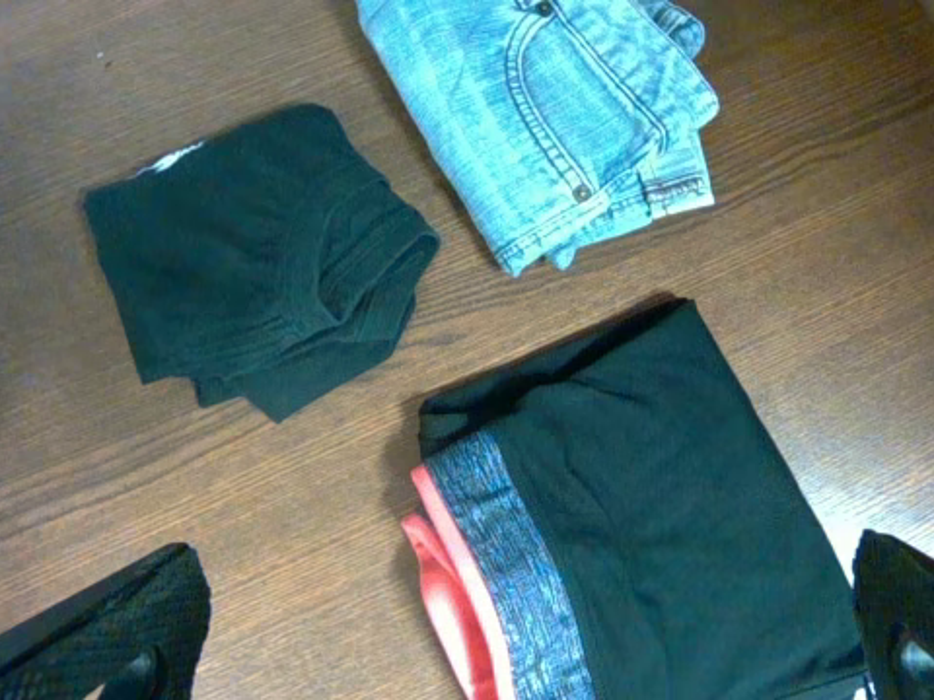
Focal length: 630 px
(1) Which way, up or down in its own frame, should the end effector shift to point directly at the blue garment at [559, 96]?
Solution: up
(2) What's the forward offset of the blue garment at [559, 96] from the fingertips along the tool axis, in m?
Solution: 0.306 meters
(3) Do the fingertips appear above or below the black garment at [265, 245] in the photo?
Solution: below
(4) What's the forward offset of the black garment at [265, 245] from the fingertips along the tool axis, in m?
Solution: 0.257 meters
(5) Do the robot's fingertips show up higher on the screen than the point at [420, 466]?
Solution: no
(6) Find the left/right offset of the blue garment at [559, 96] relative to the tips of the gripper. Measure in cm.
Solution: right: 2.9 centimeters
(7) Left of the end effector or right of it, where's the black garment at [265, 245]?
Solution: left
